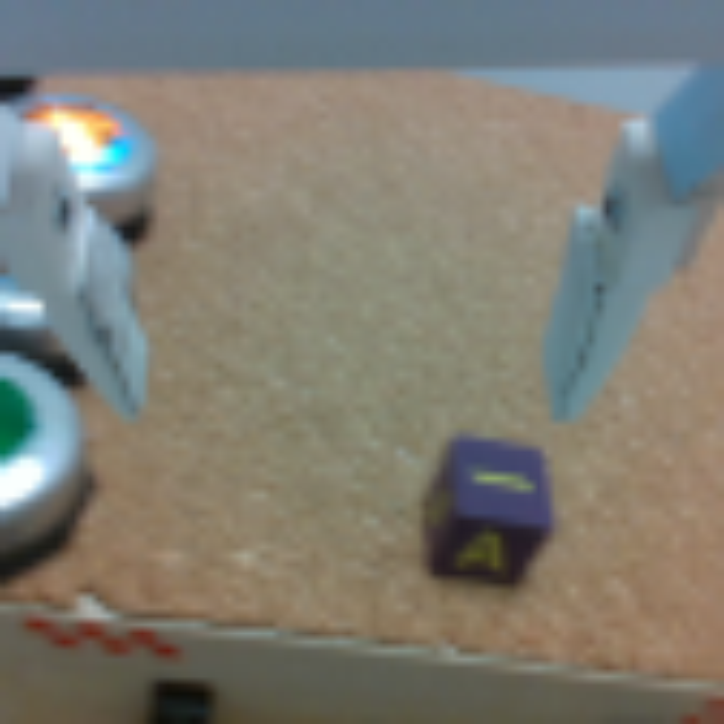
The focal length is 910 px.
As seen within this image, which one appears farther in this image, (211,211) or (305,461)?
(211,211)

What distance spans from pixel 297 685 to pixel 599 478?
14.4cm

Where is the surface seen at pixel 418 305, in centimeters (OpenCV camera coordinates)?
(2.2, -2.6, 41.5)

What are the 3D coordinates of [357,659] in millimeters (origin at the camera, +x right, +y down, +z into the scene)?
(-4, 98, 302)

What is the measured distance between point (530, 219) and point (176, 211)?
18.5 cm

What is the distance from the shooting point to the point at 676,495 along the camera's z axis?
368 millimetres

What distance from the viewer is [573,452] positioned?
1.221 ft

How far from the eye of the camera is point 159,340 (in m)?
0.365

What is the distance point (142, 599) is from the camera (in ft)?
0.946

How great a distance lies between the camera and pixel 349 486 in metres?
0.335

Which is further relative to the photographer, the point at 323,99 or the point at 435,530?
the point at 323,99

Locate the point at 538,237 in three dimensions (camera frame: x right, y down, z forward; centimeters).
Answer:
(8.8, -6.6, 47.4)

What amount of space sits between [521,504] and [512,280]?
0.167 meters

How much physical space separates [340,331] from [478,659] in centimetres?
15.1

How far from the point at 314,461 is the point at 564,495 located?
0.099 metres

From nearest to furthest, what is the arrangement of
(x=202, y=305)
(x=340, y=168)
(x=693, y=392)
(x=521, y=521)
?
(x=521, y=521) < (x=202, y=305) < (x=693, y=392) < (x=340, y=168)

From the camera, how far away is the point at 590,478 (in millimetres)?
364

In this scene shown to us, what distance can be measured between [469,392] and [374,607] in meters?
0.113

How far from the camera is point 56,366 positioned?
32.3cm

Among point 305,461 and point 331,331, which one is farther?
point 331,331

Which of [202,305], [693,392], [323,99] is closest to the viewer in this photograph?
[202,305]

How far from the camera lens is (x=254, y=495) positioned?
0.323 m

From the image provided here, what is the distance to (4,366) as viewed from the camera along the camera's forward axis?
293 mm
